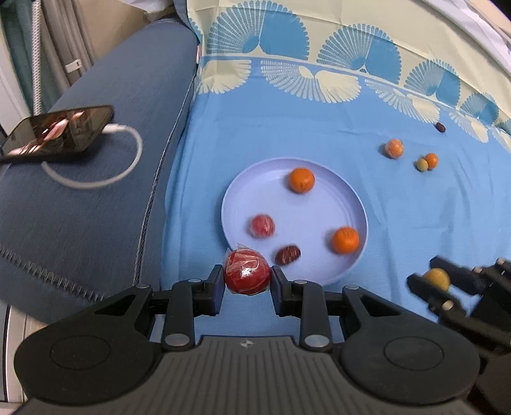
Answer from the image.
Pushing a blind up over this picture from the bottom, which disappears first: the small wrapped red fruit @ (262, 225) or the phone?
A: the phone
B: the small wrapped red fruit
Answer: B
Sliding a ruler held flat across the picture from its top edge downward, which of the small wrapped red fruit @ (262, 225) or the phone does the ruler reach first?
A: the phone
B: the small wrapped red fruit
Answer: A
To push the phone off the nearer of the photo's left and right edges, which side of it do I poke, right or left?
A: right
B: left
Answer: A
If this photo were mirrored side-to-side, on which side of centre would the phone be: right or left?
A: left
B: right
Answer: B
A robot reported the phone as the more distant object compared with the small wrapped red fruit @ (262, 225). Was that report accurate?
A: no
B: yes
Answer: A
